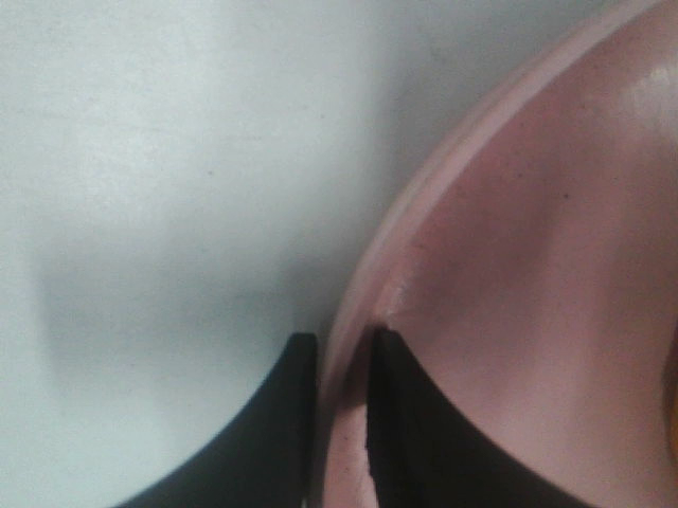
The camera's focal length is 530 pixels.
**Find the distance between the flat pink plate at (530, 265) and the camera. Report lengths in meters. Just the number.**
0.110

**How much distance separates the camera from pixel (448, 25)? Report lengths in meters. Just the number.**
0.102

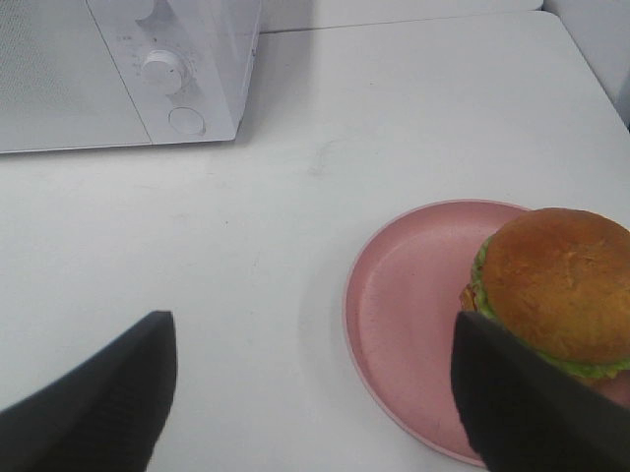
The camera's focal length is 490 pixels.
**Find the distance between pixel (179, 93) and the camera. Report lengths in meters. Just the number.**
0.479

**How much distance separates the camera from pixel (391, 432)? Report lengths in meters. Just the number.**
0.330

